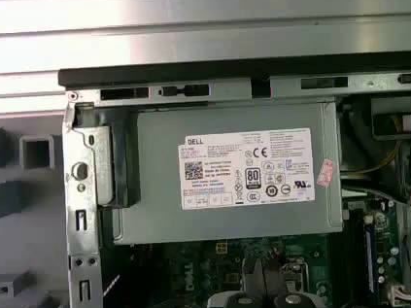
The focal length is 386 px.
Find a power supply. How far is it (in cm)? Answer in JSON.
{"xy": [229, 177], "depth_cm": 22.3}
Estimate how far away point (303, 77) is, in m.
0.21
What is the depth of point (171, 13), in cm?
38.4
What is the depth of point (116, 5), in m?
0.38
